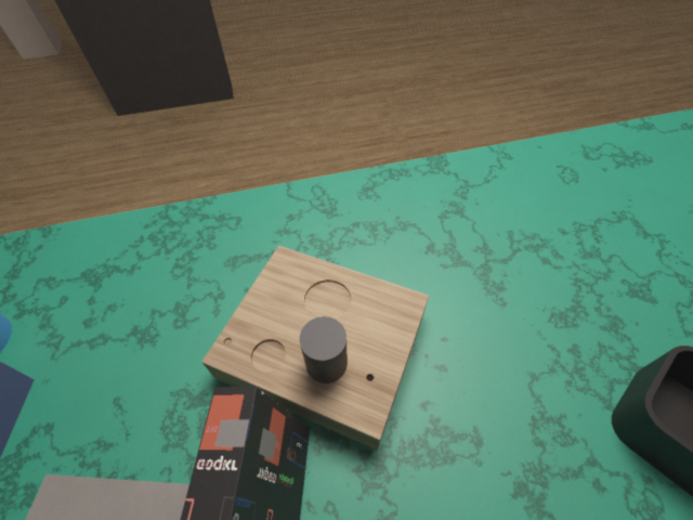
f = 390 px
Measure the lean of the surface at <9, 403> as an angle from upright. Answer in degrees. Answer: 0
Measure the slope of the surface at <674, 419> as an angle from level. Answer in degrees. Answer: 0
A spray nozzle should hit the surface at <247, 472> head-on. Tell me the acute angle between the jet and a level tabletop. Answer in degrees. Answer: 15
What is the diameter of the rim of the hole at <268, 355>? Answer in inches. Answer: 1
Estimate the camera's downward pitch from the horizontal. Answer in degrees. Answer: 53
